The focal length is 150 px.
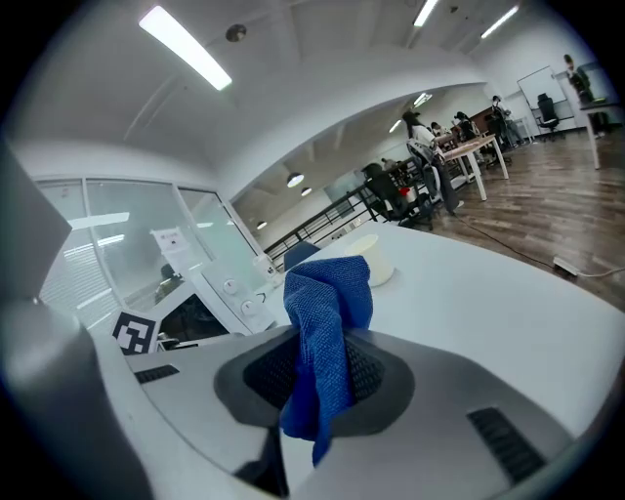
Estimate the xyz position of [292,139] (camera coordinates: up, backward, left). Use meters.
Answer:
(1.812, -2.037, 0.382)

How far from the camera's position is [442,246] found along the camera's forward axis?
0.257 meters

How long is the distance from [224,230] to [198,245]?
22.72 inches

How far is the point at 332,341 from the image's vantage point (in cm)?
8.2

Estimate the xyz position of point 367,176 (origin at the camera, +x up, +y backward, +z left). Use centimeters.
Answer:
(91.6, -163.7, -62.8)

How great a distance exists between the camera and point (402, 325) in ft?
0.594

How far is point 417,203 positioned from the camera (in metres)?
1.581

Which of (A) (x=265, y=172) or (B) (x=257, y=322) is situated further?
(A) (x=265, y=172)

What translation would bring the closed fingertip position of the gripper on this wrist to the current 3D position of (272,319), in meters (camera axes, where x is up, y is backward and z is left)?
(-0.147, -0.294, 0.119)

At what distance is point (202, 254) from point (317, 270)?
5.654 ft

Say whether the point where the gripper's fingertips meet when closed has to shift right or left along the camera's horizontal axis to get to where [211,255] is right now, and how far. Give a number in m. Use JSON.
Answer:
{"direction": "left", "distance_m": 1.147}

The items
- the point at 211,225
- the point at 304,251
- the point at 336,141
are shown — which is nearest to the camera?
the point at 304,251

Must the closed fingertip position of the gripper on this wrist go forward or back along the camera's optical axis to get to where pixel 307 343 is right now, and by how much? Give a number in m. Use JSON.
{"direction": "back", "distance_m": 0.022}

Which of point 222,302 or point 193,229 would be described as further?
point 193,229

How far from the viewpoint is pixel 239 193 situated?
2.307 metres

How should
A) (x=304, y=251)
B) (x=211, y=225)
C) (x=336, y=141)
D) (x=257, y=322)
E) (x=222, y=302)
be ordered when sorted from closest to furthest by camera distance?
(x=222, y=302) → (x=257, y=322) → (x=304, y=251) → (x=211, y=225) → (x=336, y=141)

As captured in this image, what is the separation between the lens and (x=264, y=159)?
83.48 inches

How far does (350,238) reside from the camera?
75.6 centimetres

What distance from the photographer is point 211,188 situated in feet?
6.109

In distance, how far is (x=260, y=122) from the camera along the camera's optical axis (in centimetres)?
192.2

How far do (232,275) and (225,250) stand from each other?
1.650 m

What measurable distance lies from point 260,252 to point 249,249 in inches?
8.43

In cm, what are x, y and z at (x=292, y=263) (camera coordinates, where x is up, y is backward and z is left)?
(-10.2, -124.5, 20.2)

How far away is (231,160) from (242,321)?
108.01 inches

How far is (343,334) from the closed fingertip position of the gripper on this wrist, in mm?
31

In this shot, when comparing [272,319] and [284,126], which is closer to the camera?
[272,319]

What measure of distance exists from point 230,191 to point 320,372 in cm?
281.0
